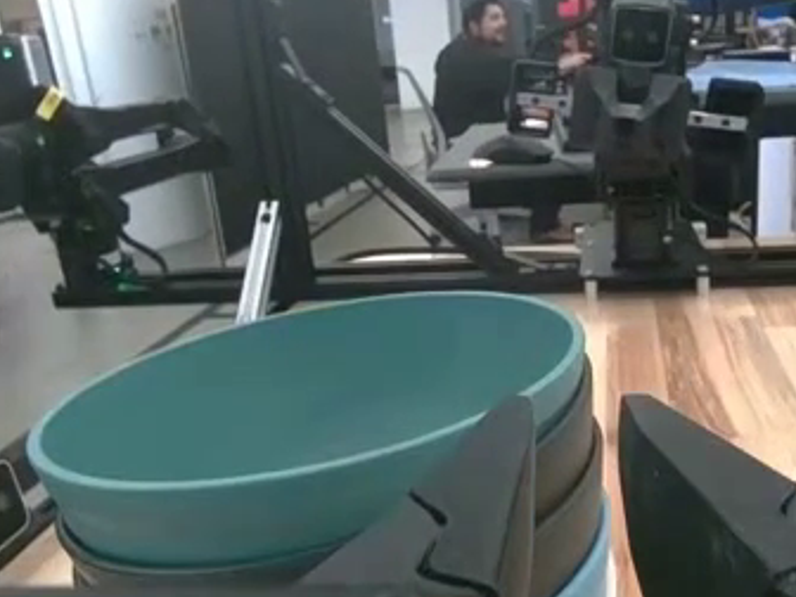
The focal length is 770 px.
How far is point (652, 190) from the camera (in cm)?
73.1
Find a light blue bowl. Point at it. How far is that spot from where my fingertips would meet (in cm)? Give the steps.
Where the fingertips would meet: pixel (575, 421), depth ≈ 10.9 cm
Light blue bowl: pixel (226, 456), depth ≈ 25.7 cm
Forward = object depth - fingertip depth = 25.7 - 10.9 = 14.8 cm
Right of the fingertips ≈ -10.3 cm
Down from the fingertips ≈ 3.7 cm
Total distance = √(forward² + right² + down²) = √(14.8² + (-10.3)² + 3.7²) = 18.4 cm
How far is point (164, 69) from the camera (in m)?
4.019
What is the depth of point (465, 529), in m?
0.066
